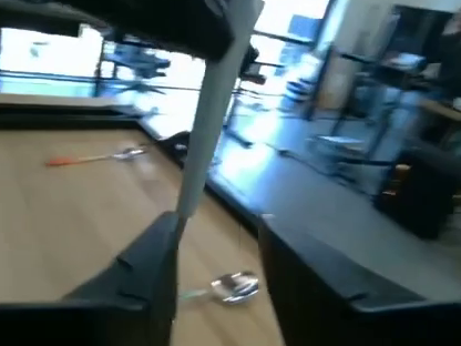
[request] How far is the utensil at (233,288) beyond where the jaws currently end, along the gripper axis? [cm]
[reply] 21.9
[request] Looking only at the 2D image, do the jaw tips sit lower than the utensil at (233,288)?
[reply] no
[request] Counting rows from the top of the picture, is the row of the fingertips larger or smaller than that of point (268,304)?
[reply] smaller
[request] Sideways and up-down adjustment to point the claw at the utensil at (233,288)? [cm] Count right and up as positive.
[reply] 3.2, -20.3
